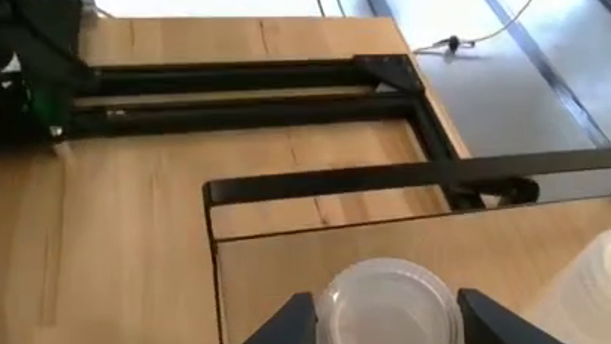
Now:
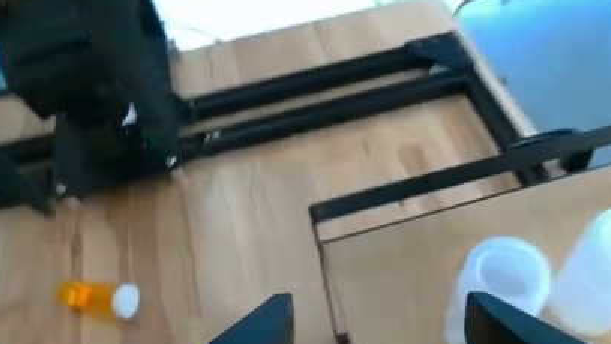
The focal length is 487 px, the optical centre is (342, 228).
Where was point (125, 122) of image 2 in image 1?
[4, 72]
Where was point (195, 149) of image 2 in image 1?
[92, 125]
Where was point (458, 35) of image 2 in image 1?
[410, 59]
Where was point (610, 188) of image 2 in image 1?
[576, 228]
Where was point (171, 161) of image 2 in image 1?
[56, 132]
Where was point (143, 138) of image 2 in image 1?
[25, 99]
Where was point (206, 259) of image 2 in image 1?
[77, 255]
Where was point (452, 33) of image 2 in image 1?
[404, 56]
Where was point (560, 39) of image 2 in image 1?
[494, 105]
